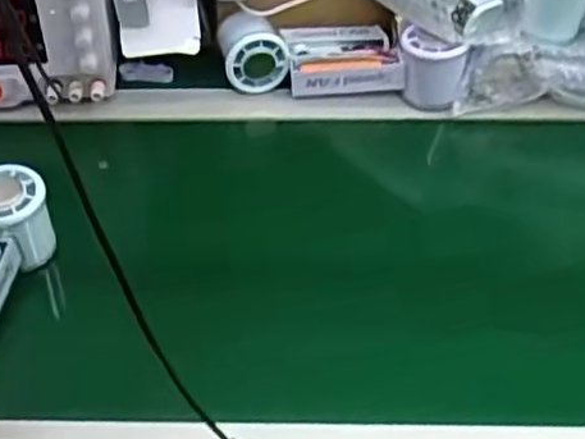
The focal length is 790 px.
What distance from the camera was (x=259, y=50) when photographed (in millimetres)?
697

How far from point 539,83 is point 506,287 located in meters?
0.315

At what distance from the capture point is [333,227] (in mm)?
996

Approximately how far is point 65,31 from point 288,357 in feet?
1.737

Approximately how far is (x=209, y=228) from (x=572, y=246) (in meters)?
0.423

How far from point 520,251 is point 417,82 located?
12.01 inches

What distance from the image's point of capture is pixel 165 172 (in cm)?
97.2

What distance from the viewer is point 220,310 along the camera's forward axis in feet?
3.280

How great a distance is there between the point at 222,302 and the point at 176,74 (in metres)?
0.358

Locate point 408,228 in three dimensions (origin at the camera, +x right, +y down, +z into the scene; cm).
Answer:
(14.0, 1.1, 97.0)

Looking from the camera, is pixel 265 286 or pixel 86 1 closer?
pixel 86 1

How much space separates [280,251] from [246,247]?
0.044 metres

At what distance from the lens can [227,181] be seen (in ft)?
3.248

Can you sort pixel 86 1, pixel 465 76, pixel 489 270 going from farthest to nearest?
pixel 489 270 → pixel 465 76 → pixel 86 1

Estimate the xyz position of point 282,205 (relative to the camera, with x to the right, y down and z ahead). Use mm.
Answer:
(-14, -17, 997)

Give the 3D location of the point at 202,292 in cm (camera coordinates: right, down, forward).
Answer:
(-11.4, 9.2, 99.7)

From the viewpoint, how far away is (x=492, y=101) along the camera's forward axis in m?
0.702

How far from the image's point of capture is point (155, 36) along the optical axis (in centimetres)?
68.6

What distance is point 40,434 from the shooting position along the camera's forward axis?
0.483 m

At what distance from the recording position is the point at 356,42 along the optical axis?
2.437 ft

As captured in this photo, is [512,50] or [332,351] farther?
[332,351]

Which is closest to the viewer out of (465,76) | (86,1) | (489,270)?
(86,1)

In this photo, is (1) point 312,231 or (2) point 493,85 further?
(1) point 312,231
